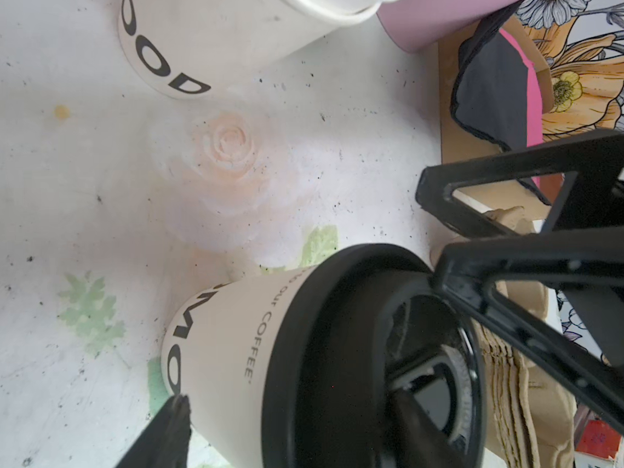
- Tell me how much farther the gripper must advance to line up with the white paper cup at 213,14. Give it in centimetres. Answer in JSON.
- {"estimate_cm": 9.3}
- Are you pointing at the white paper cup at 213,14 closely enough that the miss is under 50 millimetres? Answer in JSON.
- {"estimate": false}
